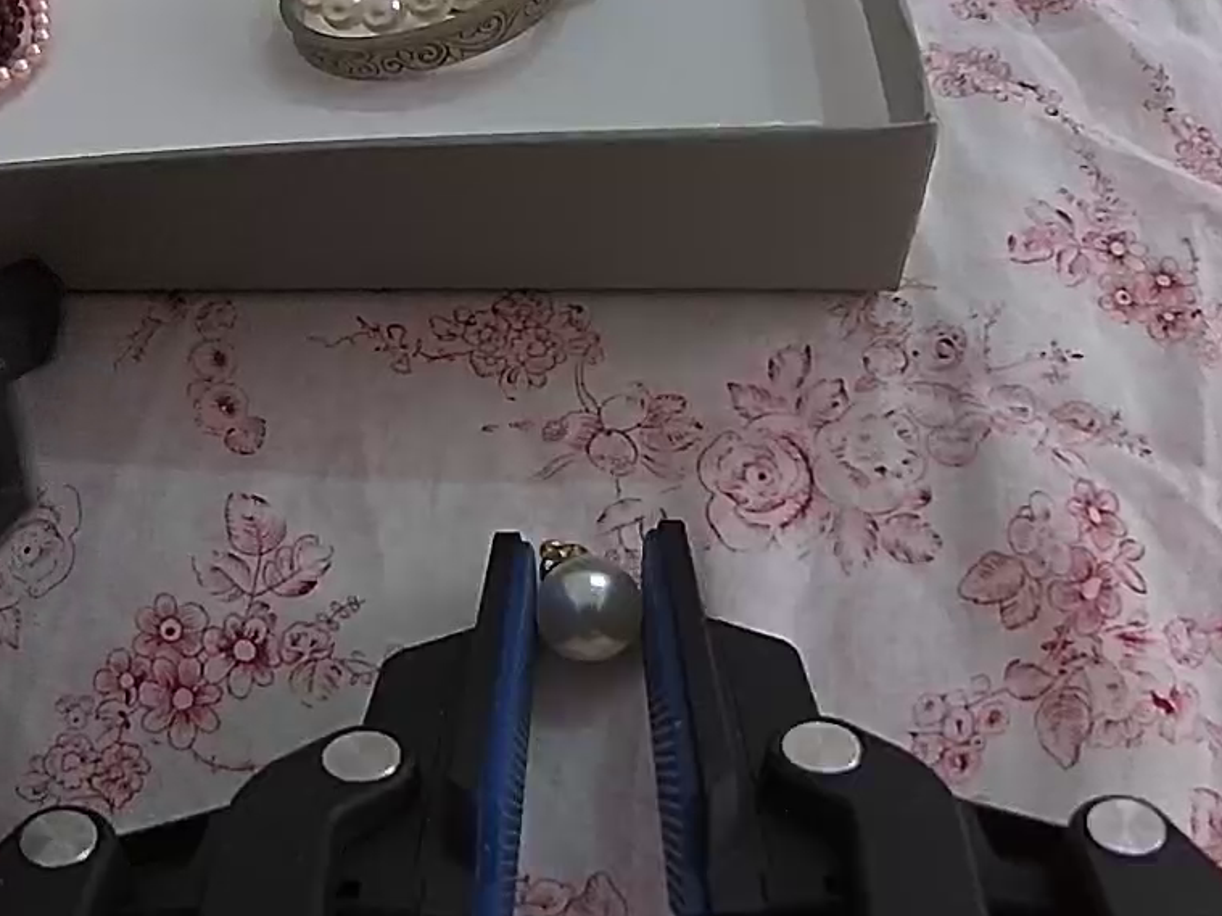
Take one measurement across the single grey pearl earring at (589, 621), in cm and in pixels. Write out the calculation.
True size ≈ 1.4 cm
Opposite edges: (589, 551), (589, 662)
Size in pixels = 662 - 551 = 111 px
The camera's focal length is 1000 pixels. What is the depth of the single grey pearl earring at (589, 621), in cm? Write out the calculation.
Depth = focal length × true size / size in pixels = 1000 × 1.4 / 111 = 12.6 cm
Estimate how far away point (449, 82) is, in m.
0.196
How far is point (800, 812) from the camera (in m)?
0.073
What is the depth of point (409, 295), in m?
0.162
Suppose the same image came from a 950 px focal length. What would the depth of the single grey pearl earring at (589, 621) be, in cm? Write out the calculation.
Depth = focal length × true size / size in pixels = 950 × 1.4 / 111 = 12.0 cm
